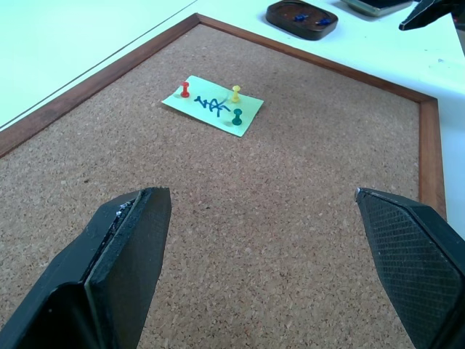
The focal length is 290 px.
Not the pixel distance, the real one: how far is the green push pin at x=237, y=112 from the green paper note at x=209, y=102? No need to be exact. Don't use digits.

thirty-five millimetres

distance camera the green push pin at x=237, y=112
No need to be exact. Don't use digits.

two hundred twenty-five millimetres

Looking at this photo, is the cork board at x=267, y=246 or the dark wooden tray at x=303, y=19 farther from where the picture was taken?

the dark wooden tray

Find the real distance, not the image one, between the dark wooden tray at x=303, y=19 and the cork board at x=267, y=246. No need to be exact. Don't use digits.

three hundred thirty-seven millimetres

